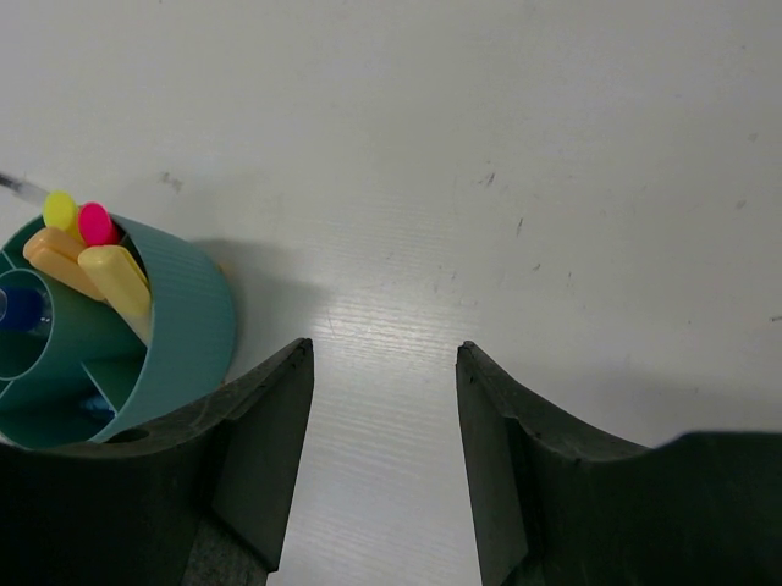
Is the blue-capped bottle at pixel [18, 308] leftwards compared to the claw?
Yes
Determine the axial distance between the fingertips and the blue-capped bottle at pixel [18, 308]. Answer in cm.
6.9 centimeters
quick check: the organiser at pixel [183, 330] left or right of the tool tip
Left
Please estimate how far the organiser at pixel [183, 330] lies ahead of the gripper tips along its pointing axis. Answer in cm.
8.2 centimeters
